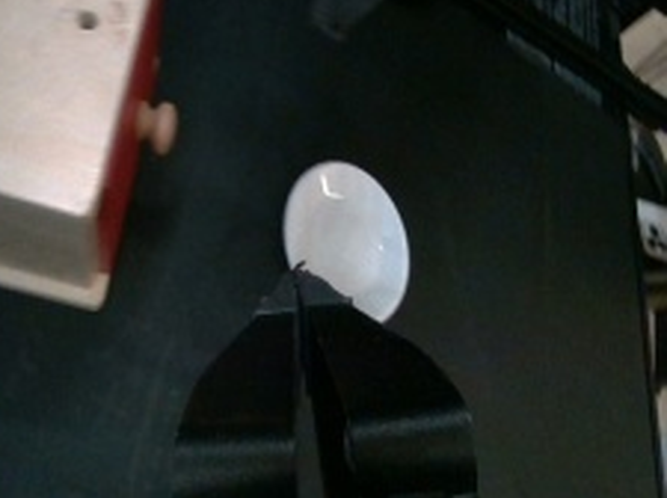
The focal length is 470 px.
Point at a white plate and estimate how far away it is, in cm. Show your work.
Pixel: (342, 223)
Edge pixels: (292, 195), (408, 271)
Size in pixels = √((408 - 292)² + (271 - 195)²) = 139 px
True size ≈ 9.5 cm
Distance from the camera = focal length · true size / size in pixels = 470 · 9.5 / 139 = 32.1 cm
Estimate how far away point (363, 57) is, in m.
0.413
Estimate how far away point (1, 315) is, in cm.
25.9
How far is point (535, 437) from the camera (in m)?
0.351
